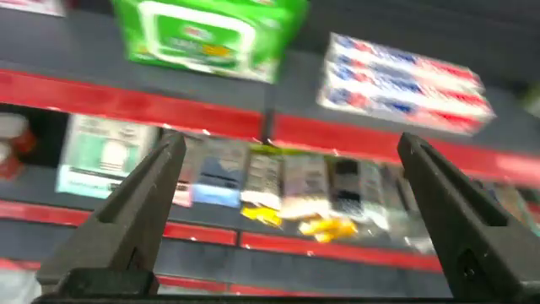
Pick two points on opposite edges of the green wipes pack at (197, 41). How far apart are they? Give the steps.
Physical size ≈ 18.5 cm
Edges: (126, 41), (288, 41)
Size in the image = 288 − 126 = 162 px
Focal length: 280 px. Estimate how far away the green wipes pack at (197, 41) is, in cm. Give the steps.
Depth = focal length × physical size ÷ size in the image = 280 × 18.5 ÷ 162 = 32.0 cm
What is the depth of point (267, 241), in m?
0.66
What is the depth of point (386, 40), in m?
0.49
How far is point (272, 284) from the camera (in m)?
0.94
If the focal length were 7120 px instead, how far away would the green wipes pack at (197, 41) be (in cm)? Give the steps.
Depth = focal length × physical size ÷ size in the image = 7120 × 18.5 ÷ 162 = 813.1 cm
